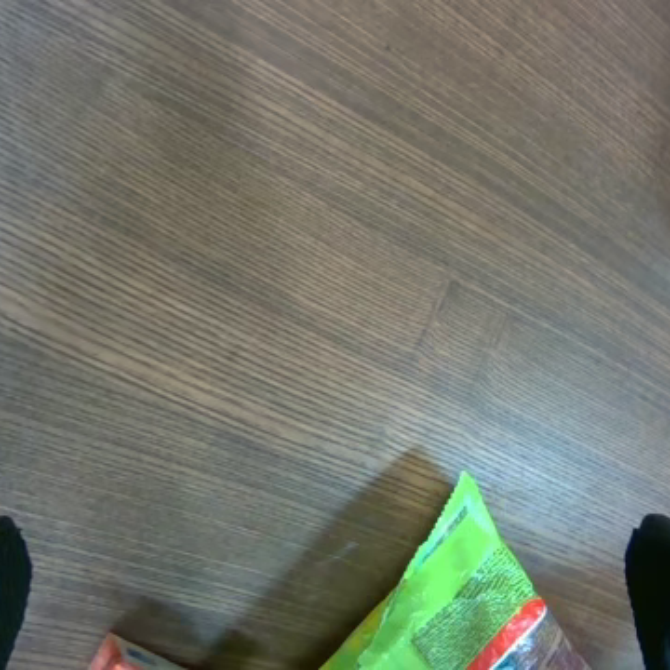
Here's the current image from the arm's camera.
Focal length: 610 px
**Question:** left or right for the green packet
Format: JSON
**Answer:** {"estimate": "right"}

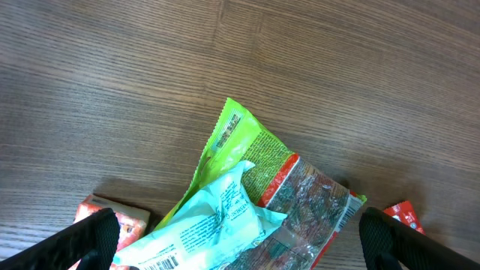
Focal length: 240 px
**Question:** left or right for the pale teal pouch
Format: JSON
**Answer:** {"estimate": "left"}

